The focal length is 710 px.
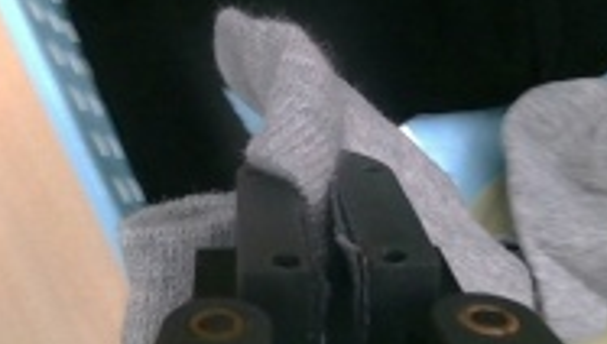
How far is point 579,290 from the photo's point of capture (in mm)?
230

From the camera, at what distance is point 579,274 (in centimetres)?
23.2

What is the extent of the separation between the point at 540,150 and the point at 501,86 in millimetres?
27

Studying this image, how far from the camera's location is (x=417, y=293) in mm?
79

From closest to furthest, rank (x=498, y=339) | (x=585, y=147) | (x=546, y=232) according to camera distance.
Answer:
(x=498, y=339) → (x=546, y=232) → (x=585, y=147)

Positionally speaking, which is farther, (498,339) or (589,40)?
(589,40)

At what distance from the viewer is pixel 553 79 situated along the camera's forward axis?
0.845ft

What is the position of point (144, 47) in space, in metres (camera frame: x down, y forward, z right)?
(-0.043, 0.241, -0.056)

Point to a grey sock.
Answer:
(319, 128)

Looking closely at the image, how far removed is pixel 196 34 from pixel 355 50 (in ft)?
0.19

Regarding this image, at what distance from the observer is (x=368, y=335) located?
80mm

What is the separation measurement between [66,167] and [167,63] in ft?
0.20

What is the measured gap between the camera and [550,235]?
22.8cm

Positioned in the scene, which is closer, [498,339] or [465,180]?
[498,339]

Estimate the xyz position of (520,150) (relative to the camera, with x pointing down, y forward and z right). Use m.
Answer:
(-0.007, 0.244, 0.073)

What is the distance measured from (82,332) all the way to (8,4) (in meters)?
0.13

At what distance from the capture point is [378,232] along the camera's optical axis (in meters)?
0.09

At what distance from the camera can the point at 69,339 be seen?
265 millimetres
